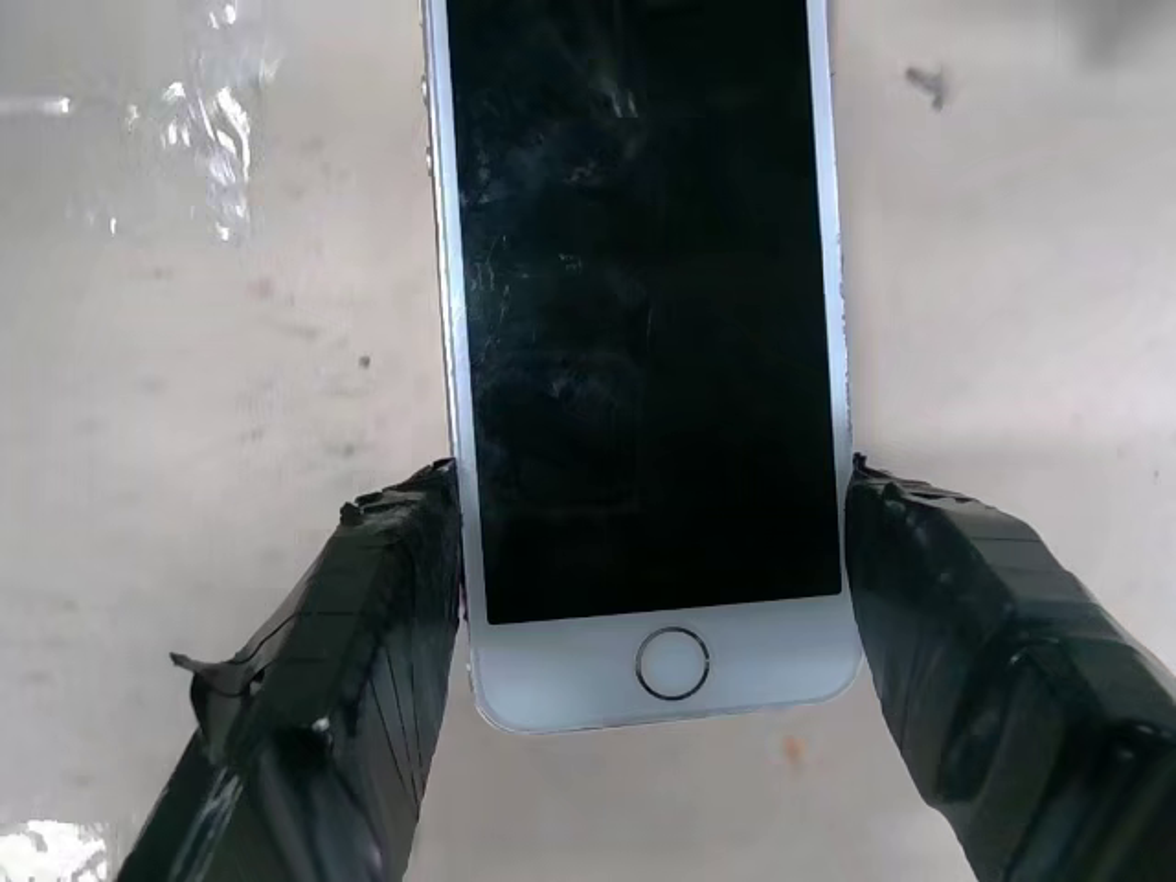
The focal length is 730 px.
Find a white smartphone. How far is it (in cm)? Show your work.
Location: (634, 182)
Endpoints: (449, 368), (844, 345)
Apparent size = √((844 − 449)² + (368 − 345)²) = 396 px
Actual size ≈ 5.2 cm
Distance = focal length × actual size ÷ apparent size = 730 × 5.2 ÷ 396 = 9.6 cm
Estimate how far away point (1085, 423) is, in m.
0.122
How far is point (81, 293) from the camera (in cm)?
10.9
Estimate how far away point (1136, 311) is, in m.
0.122
